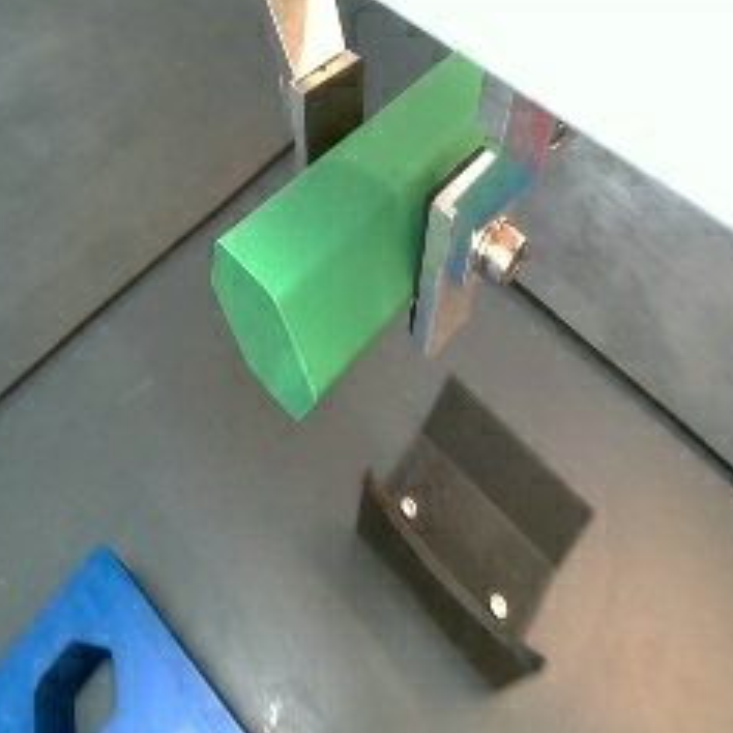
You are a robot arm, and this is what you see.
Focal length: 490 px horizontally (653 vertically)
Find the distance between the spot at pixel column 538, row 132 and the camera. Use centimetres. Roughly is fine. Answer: It's 10 cm away.
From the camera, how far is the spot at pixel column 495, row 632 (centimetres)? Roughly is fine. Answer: Maybe 27 cm.
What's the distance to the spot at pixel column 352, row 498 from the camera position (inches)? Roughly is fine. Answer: Close to 14 in.
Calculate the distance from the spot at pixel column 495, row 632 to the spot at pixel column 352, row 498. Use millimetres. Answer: I'd say 124 mm.
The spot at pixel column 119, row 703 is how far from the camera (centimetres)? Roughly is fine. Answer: Roughly 25 cm.
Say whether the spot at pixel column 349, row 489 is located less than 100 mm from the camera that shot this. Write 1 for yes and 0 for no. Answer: 0
